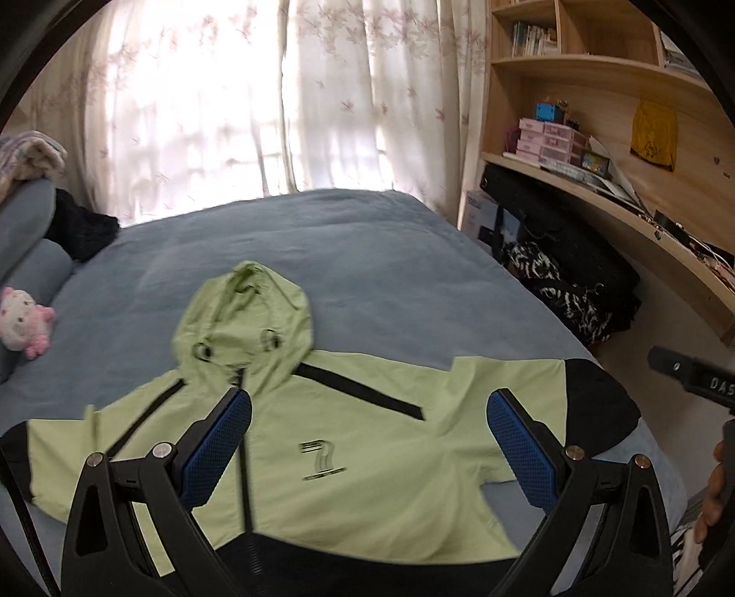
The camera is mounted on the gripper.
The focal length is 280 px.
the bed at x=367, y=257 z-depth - 691 mm
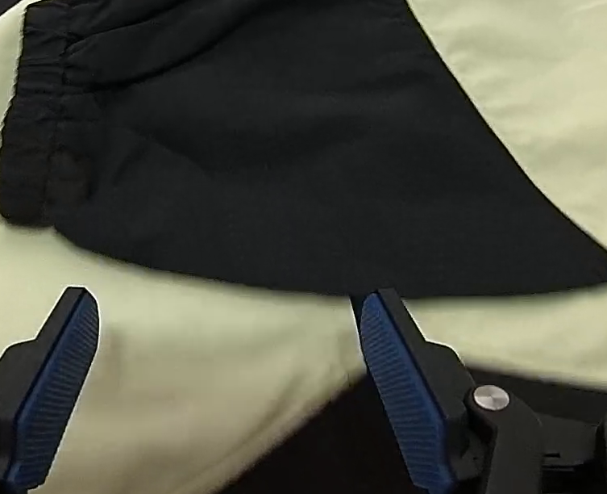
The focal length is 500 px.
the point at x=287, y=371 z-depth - 149 mm
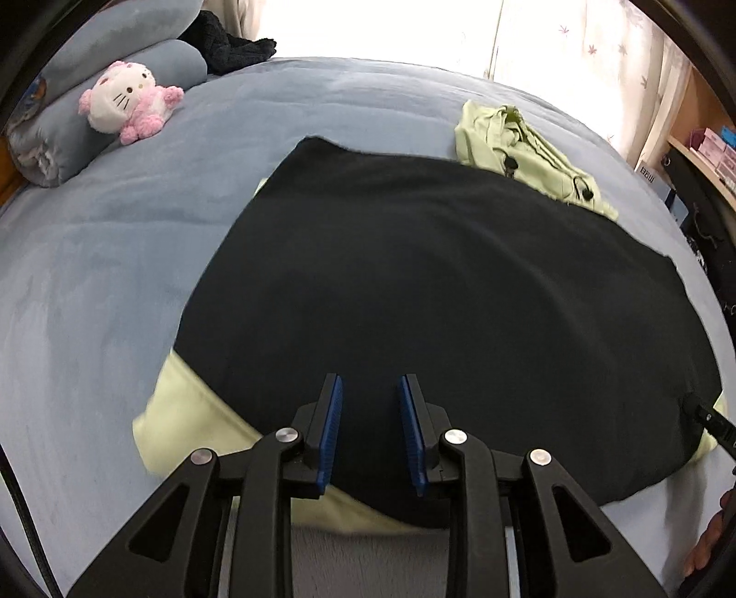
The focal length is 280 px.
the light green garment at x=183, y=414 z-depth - 102 mm
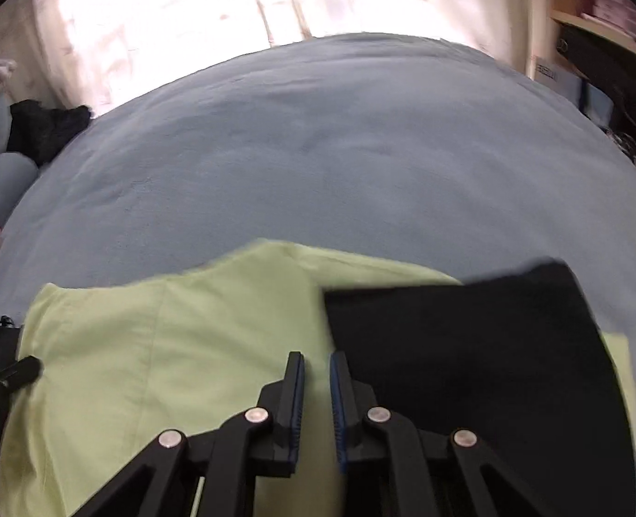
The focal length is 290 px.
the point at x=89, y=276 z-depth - 193 mm
